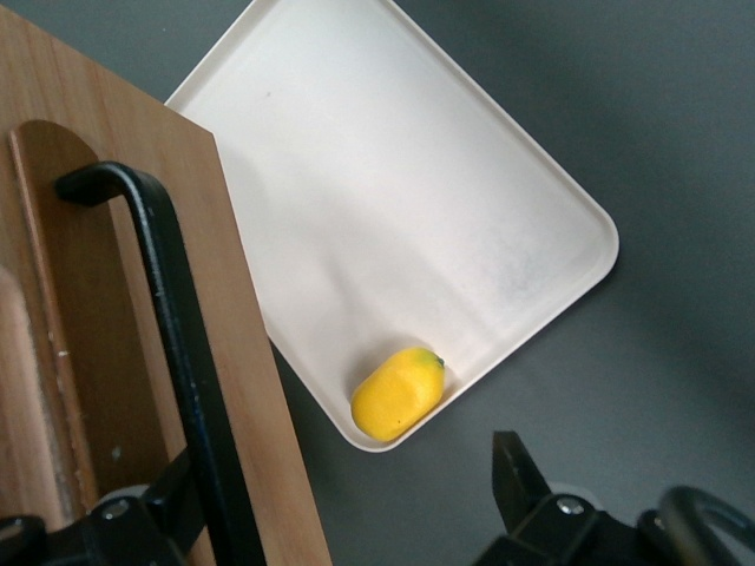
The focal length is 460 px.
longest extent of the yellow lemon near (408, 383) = 79 mm
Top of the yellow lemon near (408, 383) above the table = 47 mm
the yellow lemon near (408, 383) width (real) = 47 mm
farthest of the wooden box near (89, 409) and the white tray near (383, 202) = the white tray
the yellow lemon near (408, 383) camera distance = 328 mm
